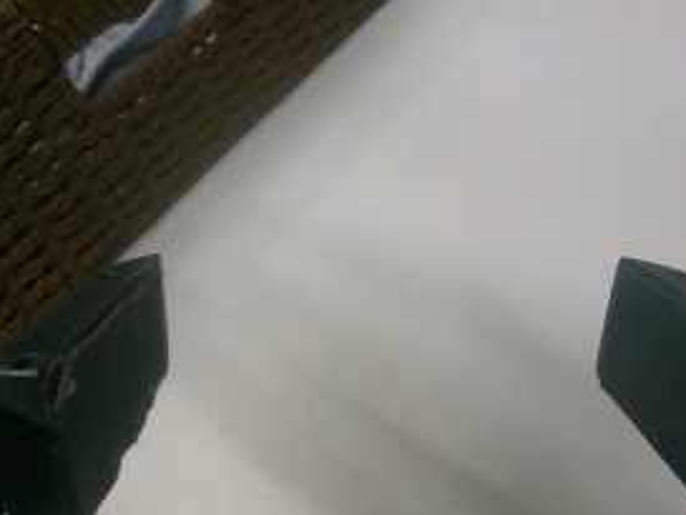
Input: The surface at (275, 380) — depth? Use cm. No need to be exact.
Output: 21 centimeters
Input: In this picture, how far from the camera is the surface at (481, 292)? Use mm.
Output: 214 millimeters
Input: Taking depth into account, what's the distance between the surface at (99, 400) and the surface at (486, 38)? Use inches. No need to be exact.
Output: 12 inches
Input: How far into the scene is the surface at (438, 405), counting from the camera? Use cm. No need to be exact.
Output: 19 centimeters
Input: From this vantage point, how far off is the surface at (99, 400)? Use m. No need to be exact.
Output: 0.07 meters
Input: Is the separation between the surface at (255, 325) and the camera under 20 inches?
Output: yep
